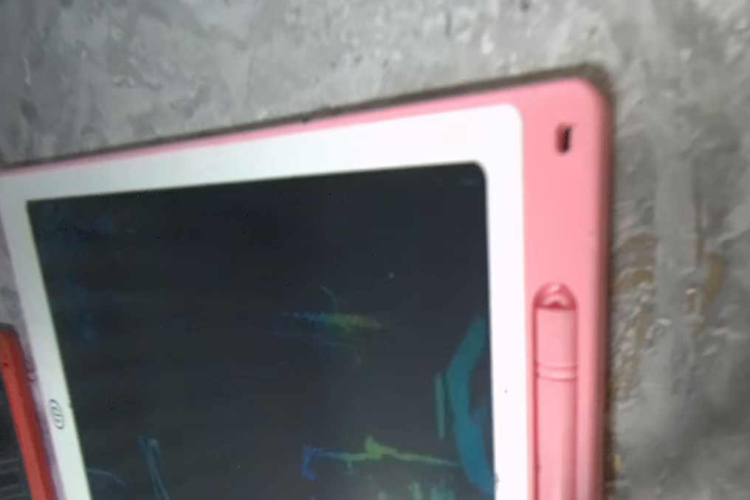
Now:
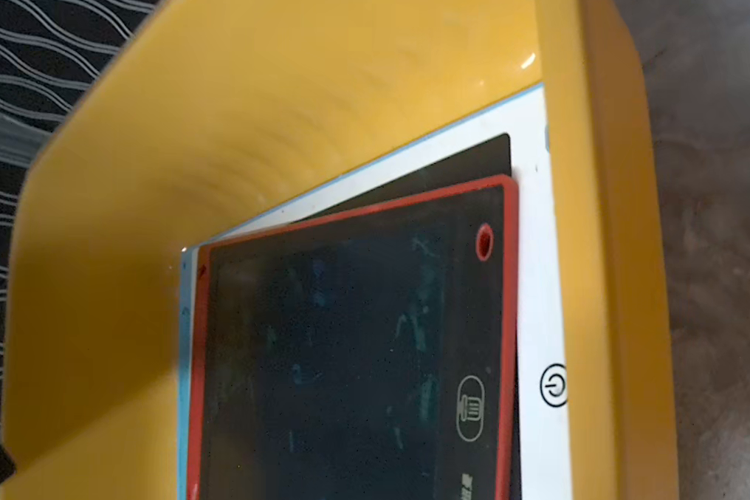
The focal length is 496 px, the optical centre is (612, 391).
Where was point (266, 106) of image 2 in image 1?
out of view
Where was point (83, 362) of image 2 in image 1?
out of view
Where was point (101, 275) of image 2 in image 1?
out of view
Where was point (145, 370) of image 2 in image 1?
out of view
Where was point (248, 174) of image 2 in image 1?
out of view
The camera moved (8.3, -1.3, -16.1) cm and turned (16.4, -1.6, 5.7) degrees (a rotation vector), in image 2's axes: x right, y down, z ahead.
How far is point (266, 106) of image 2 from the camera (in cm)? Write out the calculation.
In image 1: out of view, so can't triangulate
Depth: about 19.3 cm
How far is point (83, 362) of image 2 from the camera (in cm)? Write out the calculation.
In image 1: out of view, so can't triangulate
Depth: about 25.2 cm
